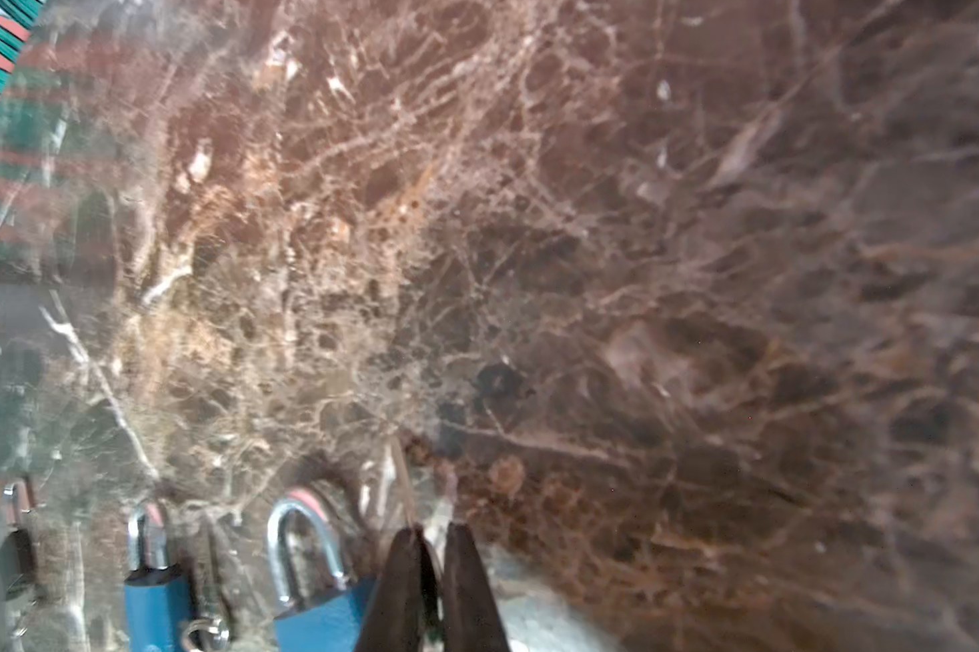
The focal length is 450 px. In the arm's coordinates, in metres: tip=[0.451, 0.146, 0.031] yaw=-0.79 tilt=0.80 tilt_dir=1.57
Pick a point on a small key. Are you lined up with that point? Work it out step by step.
Small key: at (207, 615)
Spot straight below the gripper: (459, 526)
Error right in the picture ≈ -0.111 m
Error up in the picture ≈ -0.056 m
Picture right, in the arm's axes = (cos(yaw), sin(yaw)) = (cos(-0.79), sin(-0.79)) = (0.704, -0.710)
Picture up, in the arm's axes = (-sin(yaw), cos(yaw)) = (0.710, 0.704)
Move = error right · picture right + error up · picture up = -0.111 · (0.704, -0.710) + (-0.056) · (0.710, 0.704) = (-0.118, 0.039) m
New position = tip + move = (0.451, 0.146) + (-0.118, 0.039) = (0.333, 0.185) m
Length of the move = √((-0.118)² + 0.039²) = 0.124 m
Lined up (within 0.02 m)? 0.124 ≥ 0.02, so no
